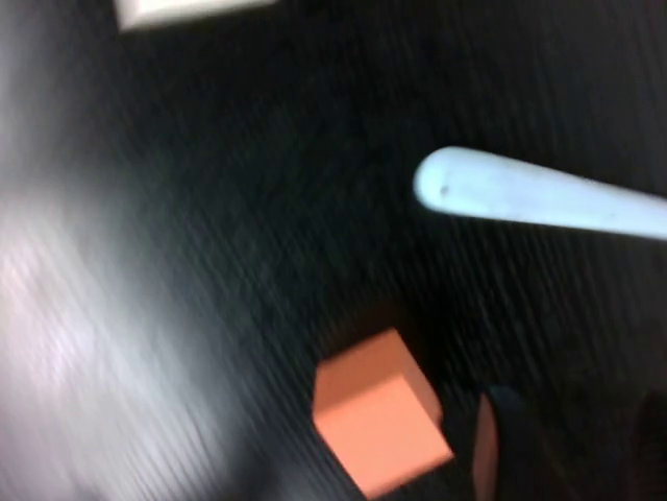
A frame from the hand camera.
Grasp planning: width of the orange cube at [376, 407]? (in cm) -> About 4.6 cm
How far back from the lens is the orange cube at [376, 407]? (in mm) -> About 225 mm
